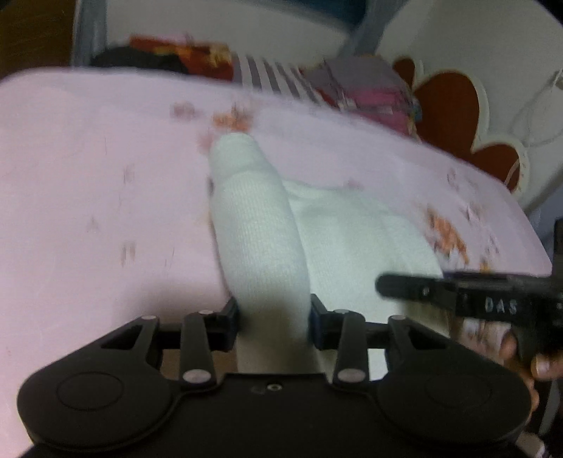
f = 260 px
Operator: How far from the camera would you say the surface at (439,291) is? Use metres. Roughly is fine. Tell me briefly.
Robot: From the lens, the surface at (439,291) is about 0.14 metres away.
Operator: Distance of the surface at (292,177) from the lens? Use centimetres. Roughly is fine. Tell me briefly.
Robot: The surface at (292,177) sits 32 centimetres from the camera.
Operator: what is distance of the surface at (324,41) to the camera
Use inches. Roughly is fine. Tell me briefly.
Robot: The distance from the camera to the surface at (324,41) is 58 inches.
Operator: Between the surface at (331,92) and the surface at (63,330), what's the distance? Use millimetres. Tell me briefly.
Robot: Measured in 3D, the distance from the surface at (331,92) to the surface at (63,330) is 1596 millimetres.
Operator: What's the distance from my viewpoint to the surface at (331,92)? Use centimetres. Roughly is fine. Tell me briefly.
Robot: From the lens, the surface at (331,92) is about 134 centimetres away.
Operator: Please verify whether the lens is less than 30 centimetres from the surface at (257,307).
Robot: yes
